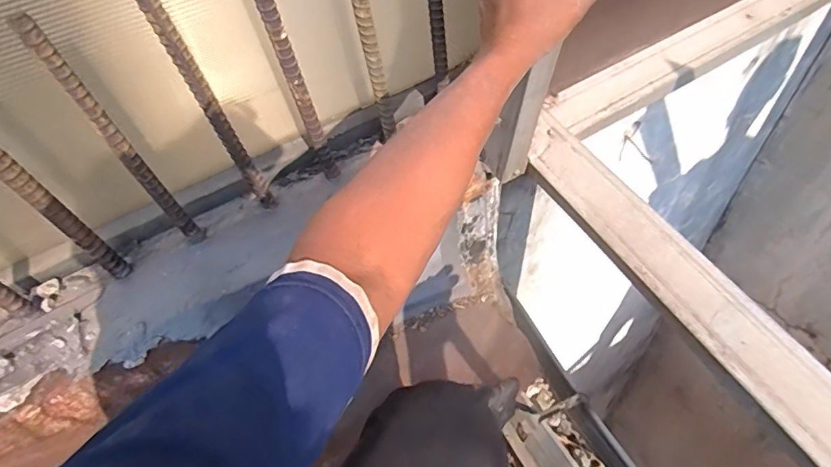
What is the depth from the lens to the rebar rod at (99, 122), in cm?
55.1
